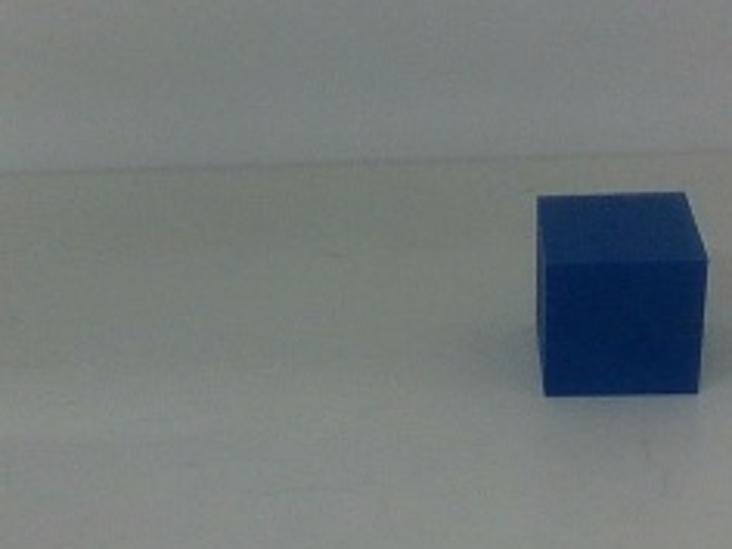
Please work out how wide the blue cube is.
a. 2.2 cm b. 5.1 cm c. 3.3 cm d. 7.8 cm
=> b
